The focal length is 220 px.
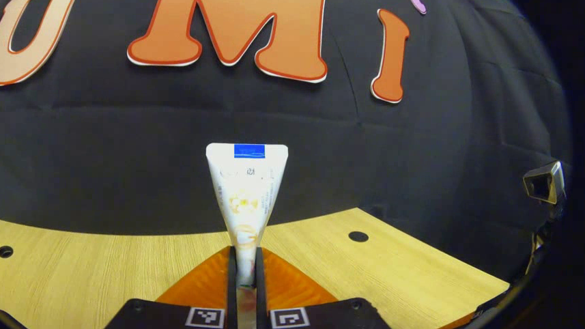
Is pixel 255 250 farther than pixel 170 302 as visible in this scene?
Yes

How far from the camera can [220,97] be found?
0.340m

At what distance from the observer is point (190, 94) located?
1.021 feet

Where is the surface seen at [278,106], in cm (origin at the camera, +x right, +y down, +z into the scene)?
(-2.3, -12.5, 40.5)

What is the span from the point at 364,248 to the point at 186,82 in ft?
1.830

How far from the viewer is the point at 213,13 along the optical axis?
0.262m

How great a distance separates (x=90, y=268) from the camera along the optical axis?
230mm

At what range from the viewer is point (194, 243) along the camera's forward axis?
41.1 centimetres

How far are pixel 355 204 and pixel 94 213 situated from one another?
69.6 cm

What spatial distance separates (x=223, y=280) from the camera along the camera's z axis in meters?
0.097

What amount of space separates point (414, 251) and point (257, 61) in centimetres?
63.7

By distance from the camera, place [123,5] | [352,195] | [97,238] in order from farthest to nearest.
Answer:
[352,195]
[97,238]
[123,5]

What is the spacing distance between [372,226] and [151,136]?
0.618 meters

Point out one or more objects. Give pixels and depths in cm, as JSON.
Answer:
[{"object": "black booth wall", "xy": [246, 110], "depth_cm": 37.3}, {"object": "white toothpaste tube", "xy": [248, 192], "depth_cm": 11.9}]

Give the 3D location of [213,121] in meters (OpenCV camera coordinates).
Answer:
(-0.133, -0.085, 0.351)

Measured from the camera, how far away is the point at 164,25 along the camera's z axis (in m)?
0.234

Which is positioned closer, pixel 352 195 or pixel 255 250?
pixel 255 250

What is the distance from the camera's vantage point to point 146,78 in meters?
0.260
